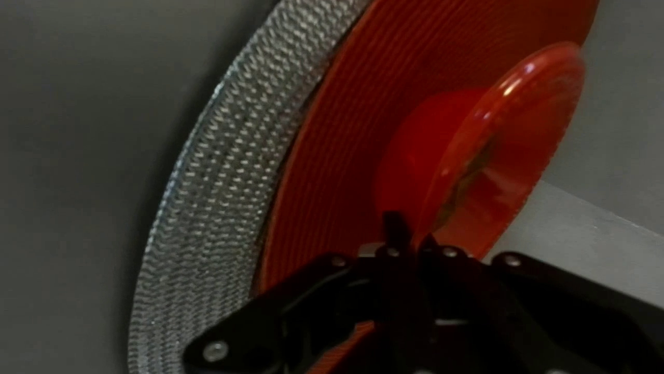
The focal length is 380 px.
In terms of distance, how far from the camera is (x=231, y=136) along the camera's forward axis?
0.421 ft

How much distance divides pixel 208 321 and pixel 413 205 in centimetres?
9.8

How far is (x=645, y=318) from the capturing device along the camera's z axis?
0.308ft

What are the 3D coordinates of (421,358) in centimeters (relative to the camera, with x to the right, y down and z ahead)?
(1.7, 3.3, 7.3)

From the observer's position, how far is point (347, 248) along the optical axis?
0.645 ft

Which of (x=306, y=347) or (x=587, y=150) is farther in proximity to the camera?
(x=587, y=150)

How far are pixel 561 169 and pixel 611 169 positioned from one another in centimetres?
7.0

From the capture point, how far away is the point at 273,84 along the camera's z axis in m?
0.13

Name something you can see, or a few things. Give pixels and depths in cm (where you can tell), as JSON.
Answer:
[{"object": "plate", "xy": [332, 208]}, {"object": "bowl", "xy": [410, 150]}, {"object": "silver woven mat", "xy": [223, 197], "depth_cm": 13.6}]

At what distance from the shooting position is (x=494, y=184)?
0.801 feet

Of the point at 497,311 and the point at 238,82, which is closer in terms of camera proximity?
the point at 497,311

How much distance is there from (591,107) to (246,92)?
533 mm

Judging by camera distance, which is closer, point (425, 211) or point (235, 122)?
point (235, 122)

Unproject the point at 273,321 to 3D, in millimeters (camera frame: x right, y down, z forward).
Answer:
(-15, 33, 94)

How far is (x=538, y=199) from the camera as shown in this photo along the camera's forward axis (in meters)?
0.62

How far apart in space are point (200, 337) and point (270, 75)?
83 mm

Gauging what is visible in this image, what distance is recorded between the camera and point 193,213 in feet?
0.43

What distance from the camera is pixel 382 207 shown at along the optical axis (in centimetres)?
18.0
